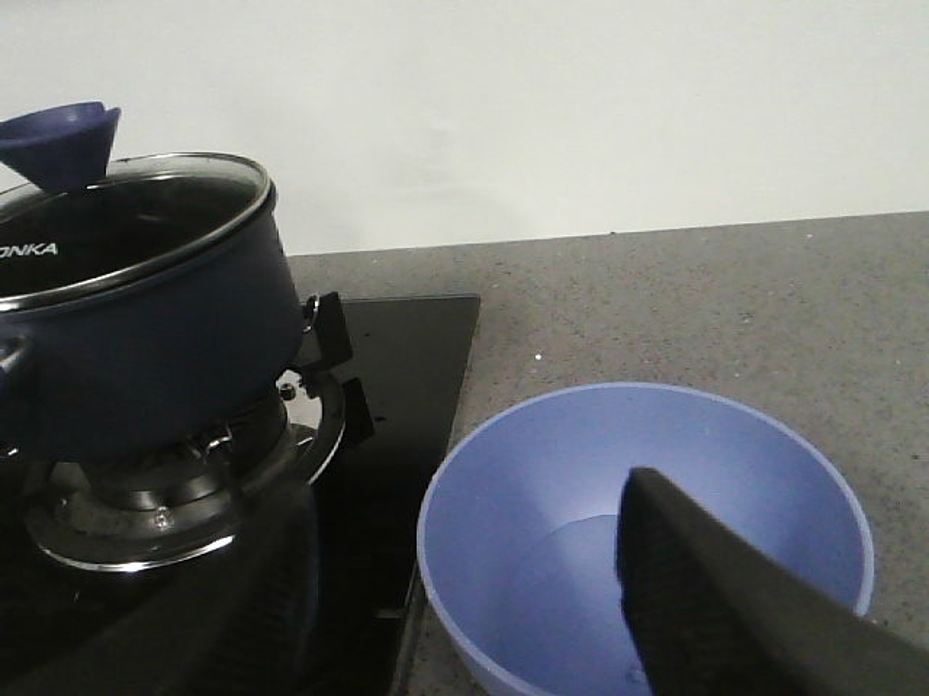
Question: The pot at 153,315, left or right of the fingertips, and how much in centimeters?
Answer: 12.9 cm to the left

Question: does the lid knob fall within 60 cm of gripper tips
Reply YES or NO.
Answer: YES

Question: fingertips—the blue bowl at 520,506 distance in centimeters?
Answer: 20.5 cm

Question: Tell me the distance from the viewpoint to the pot at 153,315. Use centimeters.
Answer: 29.6 cm

